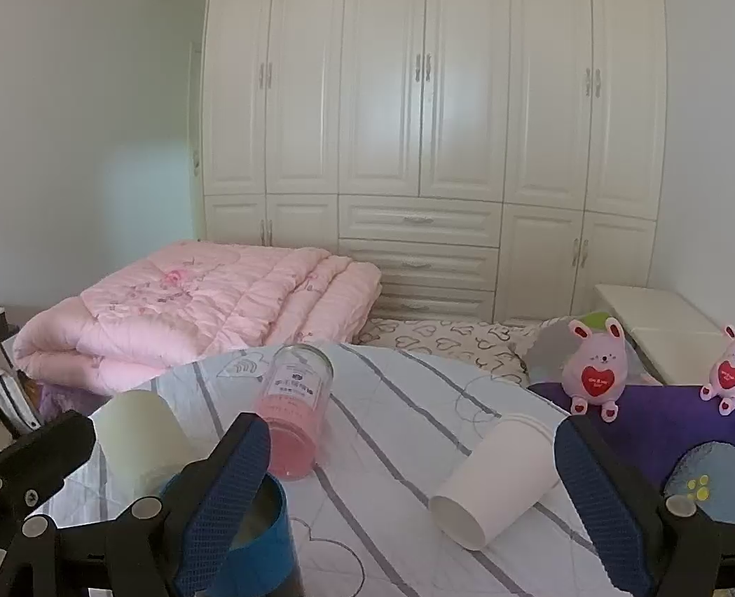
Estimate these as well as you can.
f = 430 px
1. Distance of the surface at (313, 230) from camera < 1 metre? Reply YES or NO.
NO
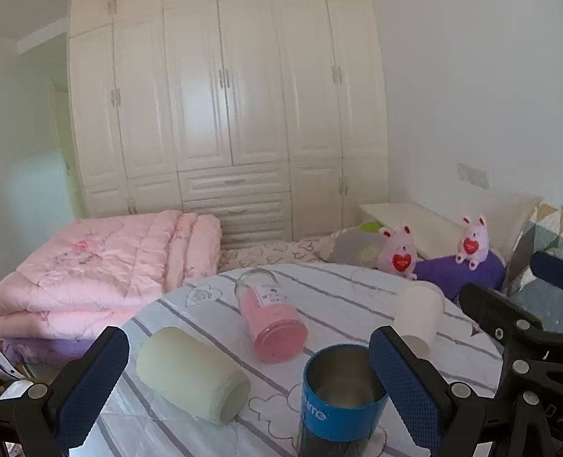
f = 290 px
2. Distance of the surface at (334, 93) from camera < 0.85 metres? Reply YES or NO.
NO
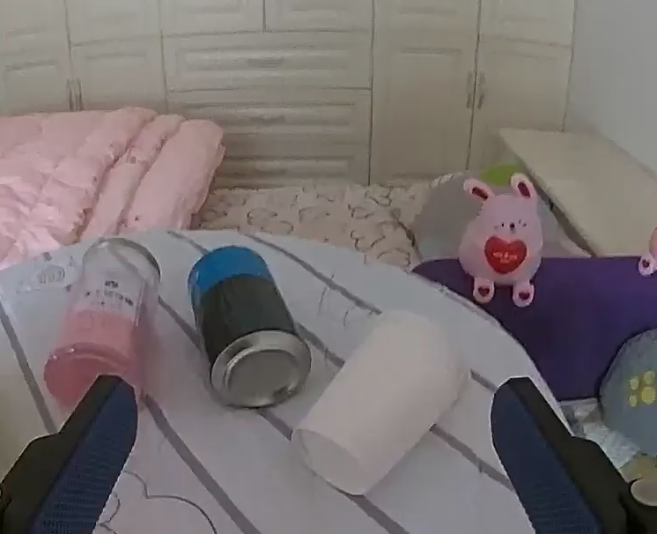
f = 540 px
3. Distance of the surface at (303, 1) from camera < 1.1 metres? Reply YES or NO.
NO
